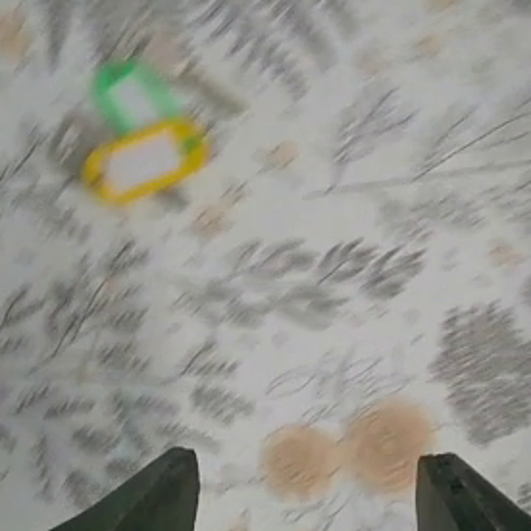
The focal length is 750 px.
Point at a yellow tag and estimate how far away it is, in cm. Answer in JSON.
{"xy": [135, 166], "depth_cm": 27.7}
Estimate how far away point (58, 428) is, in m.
0.271
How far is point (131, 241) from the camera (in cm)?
28.2
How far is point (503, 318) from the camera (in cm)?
33.6
